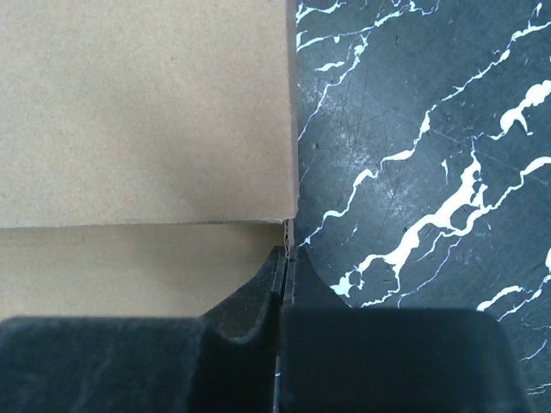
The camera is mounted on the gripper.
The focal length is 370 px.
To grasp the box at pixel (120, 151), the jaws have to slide left.
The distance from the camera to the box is 10.4cm.
